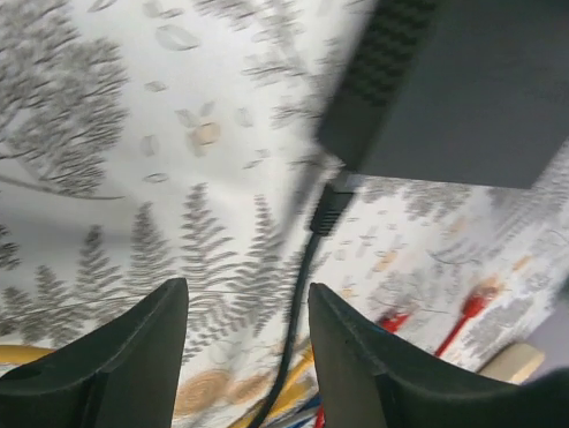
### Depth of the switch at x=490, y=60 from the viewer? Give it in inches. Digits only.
6.5

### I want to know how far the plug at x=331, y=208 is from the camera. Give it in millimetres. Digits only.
177

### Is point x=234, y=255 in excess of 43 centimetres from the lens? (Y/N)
N.

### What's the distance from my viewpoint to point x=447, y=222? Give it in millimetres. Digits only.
289

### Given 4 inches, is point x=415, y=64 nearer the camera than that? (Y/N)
N.

